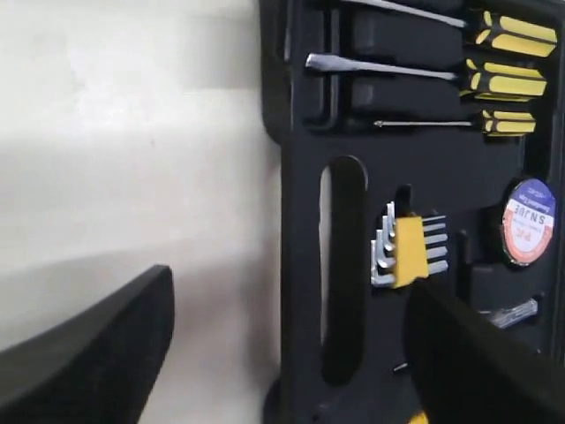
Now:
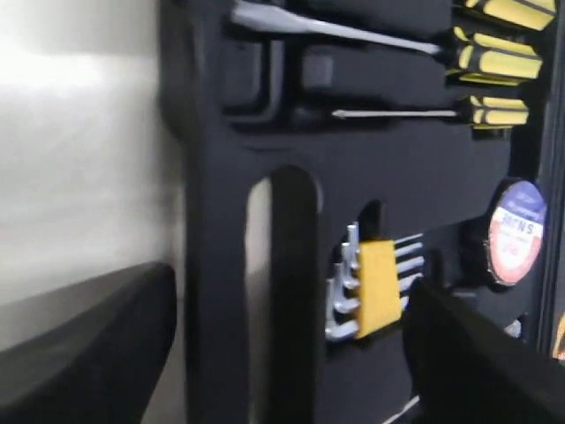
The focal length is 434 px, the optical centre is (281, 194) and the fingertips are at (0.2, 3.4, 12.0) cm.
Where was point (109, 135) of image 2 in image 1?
[231, 140]
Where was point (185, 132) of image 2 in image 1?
[279, 136]
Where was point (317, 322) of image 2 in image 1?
[364, 271]
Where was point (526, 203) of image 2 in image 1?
[536, 197]
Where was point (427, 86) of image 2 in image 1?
[445, 103]
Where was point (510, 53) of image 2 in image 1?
[516, 76]
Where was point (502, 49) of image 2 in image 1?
[508, 74]
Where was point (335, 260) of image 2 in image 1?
[378, 227]
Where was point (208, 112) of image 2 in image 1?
[297, 124]
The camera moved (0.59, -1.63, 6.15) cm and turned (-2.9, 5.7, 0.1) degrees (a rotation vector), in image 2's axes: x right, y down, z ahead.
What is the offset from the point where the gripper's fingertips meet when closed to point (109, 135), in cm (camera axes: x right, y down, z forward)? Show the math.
Same point in image 1: (231, 140)
Lens distortion: small
Corrected for the turn = (231, 140) rotated by (2.9, -5.7, -0.1) degrees = (186, 117)
Disparity in x = 186 − 109 = 77 px
Pixels from centre = 186 − 281 = -95 px
Depth = (focal length × move right − pixels from centre × move ahead) / disparity = (434 × 0.59 − (-95) × 6.15) / 77 = (256.06 − (-584.25)) / 77 = 840.31 / 77 = 10.9 cm
Right of the camera = (x − centre x) × depth / focal length = (109 − 281) × 10.9 / 434 = -4.3 cm
Down from the camera = (y − centre y) × depth / focal length = (135 − 194) × 10.9 / 434 = -1.5 cm
Offset = (right, down, depth) − fingertips = (-4.3, -1.5, 10.9) − (0.2, 3.4, 12.0) = (-4.5, -4.9, -1.1) cm
Between the fingers? no
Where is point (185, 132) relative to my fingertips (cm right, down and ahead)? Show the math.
Same point in image 1: (279, 136)
Lens distortion: small
Corrected for the turn = (279, 136) rotated by (2.9, -5.7, -0.1) degrees = (235, 113)
Disparity in x = 235 − 185 = 50 px
Pixels from centre = 235 − 281 = -46 px
Depth = (focal length × move right − pixels from centre × move ahead) / disparity = (434 × 0.59 − (-46) × 6.15) / 50 = (256.06 − (-282.9)) / 50 = 538.96 / 50 = 10.8 cm
Right of the camera = (x − centre x) × depth / focal length = (185 − 281) × 10.8 / 434 = -2.4 cm
Down from the camera = (y − centre y) × depth / focal length = (132 − 194) × 10.8 / 434 = -1.5 cm
Offset = (right, down, depth) − fingertips = (-2.4, -1.5, 10.8) − (0.2, 3.4, 12.0) = (-2.6, -4.9, -1.2) cm
Between the fingers? no
